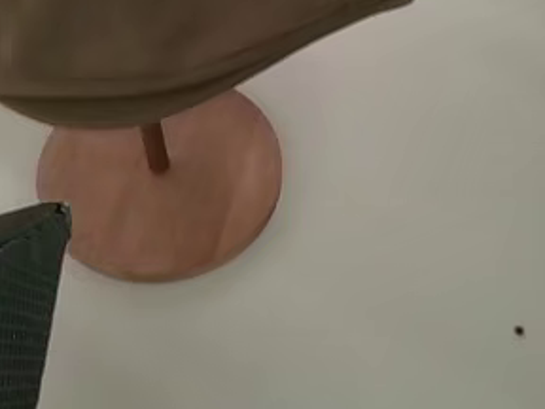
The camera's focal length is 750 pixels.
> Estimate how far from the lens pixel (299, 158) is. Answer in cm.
42.1 centimetres
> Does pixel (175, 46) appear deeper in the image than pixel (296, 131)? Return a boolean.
false
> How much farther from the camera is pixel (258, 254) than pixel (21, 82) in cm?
16.9 centimetres
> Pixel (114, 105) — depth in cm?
23.3 centimetres
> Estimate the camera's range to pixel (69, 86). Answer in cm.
22.1 centimetres
